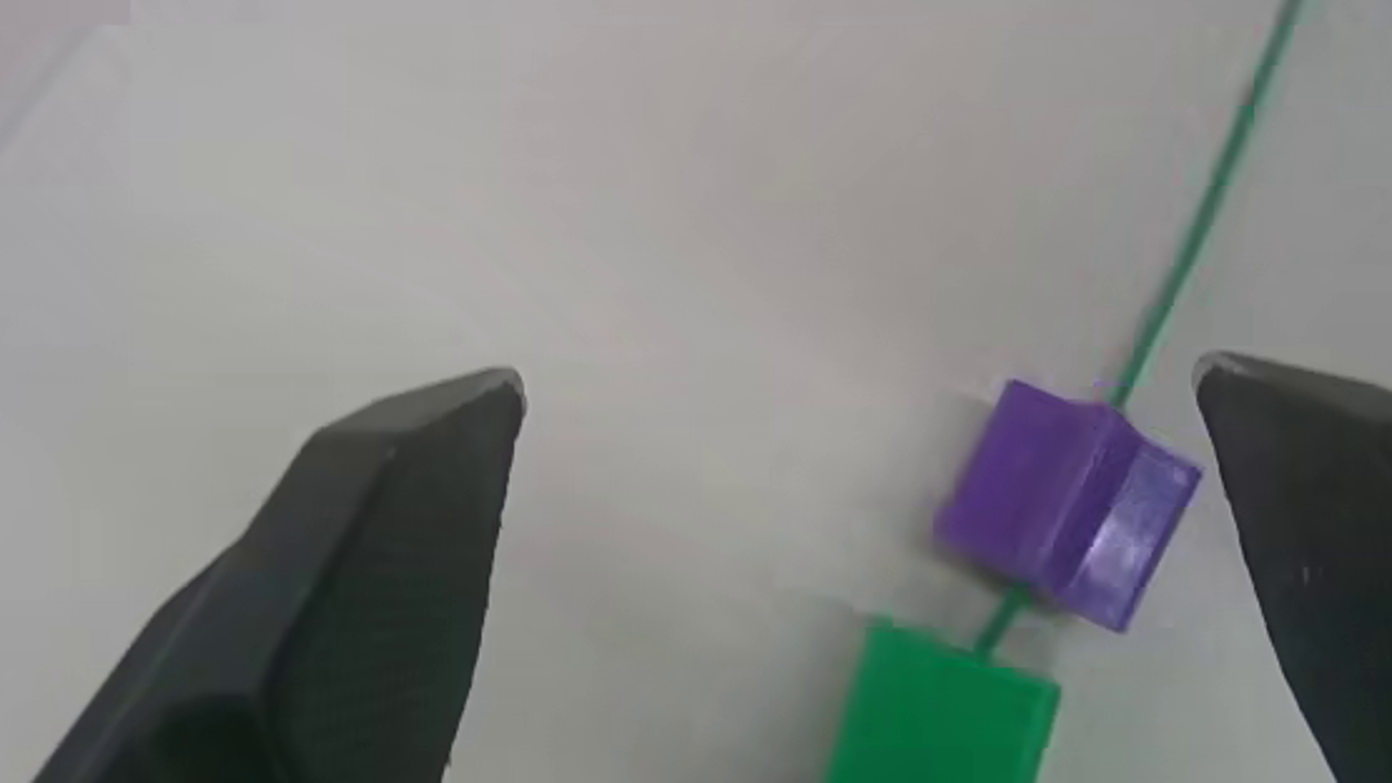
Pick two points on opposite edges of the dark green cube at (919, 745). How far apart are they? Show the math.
True size ≈ 2.8 cm
Edges: (844, 721), (1035, 782)
Size in pixels = sqrt((1035 - 844)^2 + (782 - 721)^2) = 201 px
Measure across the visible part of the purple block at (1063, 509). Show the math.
True size ≈ 3.1 cm
Edges: (1026, 583), (1115, 411)
Size in pixels = sqrt((1115 - 1026)^2 + (583 - 411)^2) = 194 px
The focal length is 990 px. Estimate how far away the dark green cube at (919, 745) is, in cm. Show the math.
Depth = focal length * true size / size in pixels = 990 * 2.8 / 201 = 13.8 cm
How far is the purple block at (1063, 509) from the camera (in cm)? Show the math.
Depth = focal length * true size / size in pixels = 990 * 3.1 / 194 = 15.8 cm
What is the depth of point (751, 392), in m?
0.21
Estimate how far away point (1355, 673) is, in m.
0.07
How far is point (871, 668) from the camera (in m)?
0.15
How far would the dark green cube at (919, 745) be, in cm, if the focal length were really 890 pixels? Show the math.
Depth = focal length * true size / size in pixels = 890 * 2.8 / 201 = 12.4 cm
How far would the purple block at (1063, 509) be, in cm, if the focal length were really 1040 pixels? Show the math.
Depth = focal length * true size / size in pixels = 1040 * 3.1 / 194 = 16.6 cm
